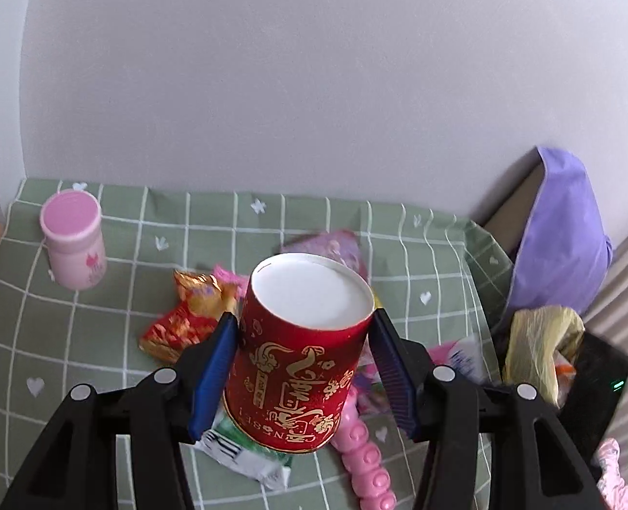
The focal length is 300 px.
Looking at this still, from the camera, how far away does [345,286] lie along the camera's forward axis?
0.12 metres

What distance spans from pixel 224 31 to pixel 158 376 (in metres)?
0.23

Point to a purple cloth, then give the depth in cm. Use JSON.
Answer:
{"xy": [557, 247], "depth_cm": 36.7}

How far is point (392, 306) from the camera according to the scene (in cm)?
33.3

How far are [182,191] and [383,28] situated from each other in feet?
0.81

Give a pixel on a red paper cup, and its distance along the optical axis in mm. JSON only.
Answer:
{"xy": [300, 359], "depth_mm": 98}

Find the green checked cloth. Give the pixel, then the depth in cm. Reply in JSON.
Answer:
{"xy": [62, 374], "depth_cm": 14.4}

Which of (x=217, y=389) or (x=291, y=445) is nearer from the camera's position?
(x=217, y=389)

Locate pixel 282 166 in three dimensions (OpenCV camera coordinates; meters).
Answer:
(-0.031, -0.089, 0.290)

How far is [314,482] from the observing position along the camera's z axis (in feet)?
0.63

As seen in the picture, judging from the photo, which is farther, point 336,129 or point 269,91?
point 336,129

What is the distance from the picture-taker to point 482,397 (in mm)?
69

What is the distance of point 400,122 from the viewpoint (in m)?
0.27

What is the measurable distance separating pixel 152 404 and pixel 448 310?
0.36m

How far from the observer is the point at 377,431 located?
247 mm

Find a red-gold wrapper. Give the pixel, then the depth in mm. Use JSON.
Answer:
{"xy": [181, 325], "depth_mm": 203}

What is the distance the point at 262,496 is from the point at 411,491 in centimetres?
15.3

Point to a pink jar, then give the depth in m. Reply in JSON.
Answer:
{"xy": [72, 238], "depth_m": 0.158}

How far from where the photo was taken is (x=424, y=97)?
252 mm

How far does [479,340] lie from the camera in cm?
37.2

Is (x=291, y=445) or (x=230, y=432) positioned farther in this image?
(x=230, y=432)

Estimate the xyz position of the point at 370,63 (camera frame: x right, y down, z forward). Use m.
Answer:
(0.051, -0.164, 0.216)

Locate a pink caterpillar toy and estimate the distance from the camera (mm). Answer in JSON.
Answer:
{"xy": [368, 466], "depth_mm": 199}
